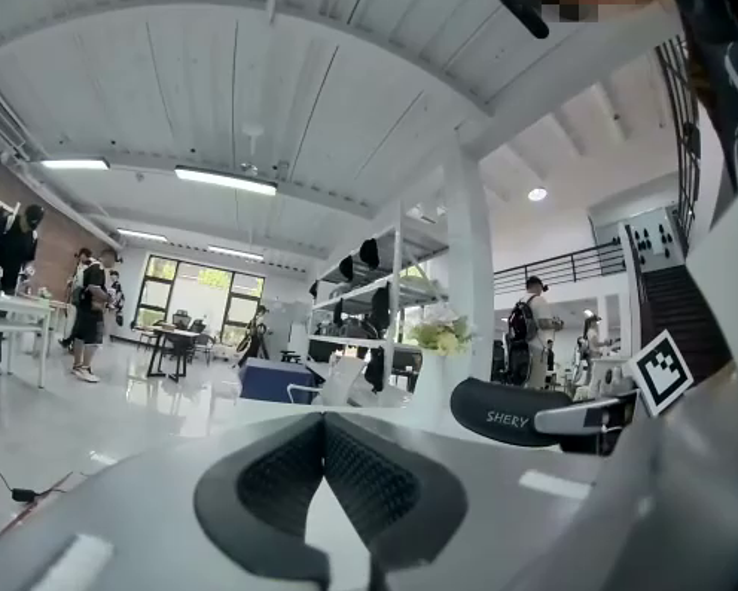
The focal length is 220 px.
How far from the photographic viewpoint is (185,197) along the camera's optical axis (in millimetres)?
2821

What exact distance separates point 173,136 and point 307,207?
2.13 meters

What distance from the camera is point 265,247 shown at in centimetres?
438.2

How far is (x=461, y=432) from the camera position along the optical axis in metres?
0.63

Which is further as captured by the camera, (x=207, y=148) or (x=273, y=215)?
(x=273, y=215)

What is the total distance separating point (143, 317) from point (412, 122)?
19.127 feet

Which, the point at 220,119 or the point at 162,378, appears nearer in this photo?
the point at 220,119

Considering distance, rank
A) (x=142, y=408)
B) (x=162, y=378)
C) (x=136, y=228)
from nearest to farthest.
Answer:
(x=142, y=408) → (x=162, y=378) → (x=136, y=228)

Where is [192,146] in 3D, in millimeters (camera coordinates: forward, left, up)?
(1886, 2001, 1843)

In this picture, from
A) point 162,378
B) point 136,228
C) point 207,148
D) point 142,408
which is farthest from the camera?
point 136,228

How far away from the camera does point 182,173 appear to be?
1.80 metres

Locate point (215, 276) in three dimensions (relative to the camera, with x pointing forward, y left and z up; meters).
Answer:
(4.174, 3.338, 0.461)

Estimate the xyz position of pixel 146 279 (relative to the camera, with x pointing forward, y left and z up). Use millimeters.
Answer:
(3437, 4786, 425)

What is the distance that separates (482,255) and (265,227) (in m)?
3.83

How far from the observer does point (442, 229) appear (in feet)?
11.90

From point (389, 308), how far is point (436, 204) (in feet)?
7.49

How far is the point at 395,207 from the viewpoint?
2.80 metres

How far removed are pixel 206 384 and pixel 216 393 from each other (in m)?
0.43

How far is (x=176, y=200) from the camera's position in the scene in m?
2.85

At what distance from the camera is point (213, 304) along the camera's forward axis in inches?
160.81

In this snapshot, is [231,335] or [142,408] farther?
[231,335]

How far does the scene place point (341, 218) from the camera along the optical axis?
3.64 m

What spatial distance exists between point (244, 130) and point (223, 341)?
413.7cm
